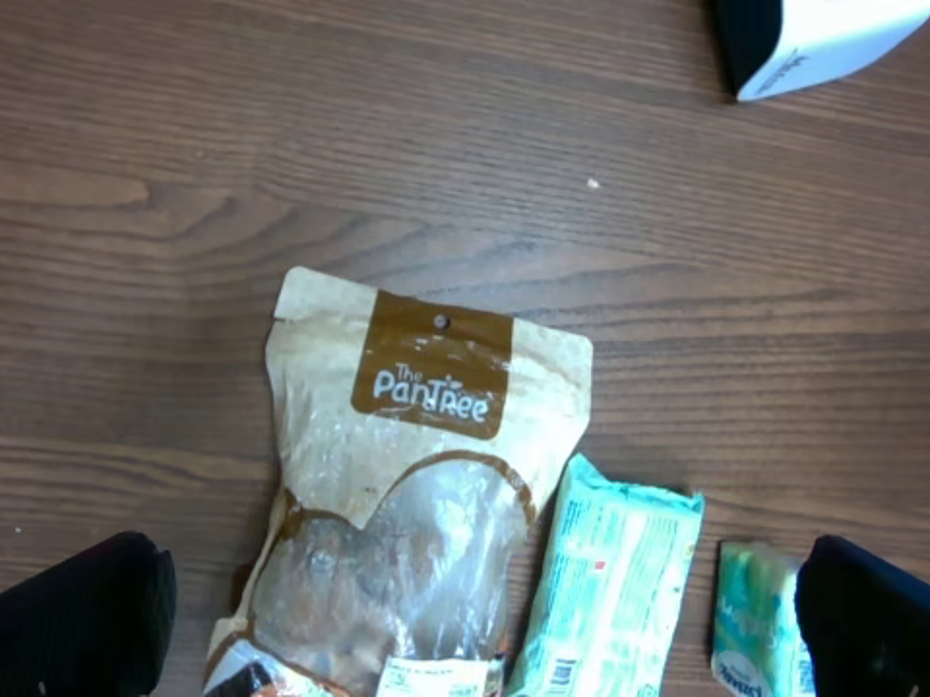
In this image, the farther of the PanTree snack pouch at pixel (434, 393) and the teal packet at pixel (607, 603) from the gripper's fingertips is the teal packet.
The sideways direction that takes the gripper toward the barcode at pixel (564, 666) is right.
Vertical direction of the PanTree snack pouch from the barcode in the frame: up
